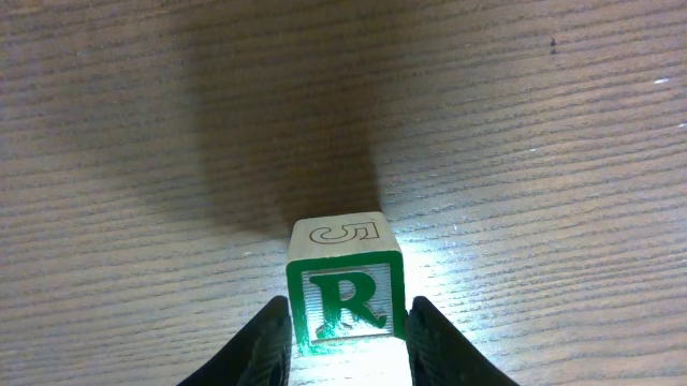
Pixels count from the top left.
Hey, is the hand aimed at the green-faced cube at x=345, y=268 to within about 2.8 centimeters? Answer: yes
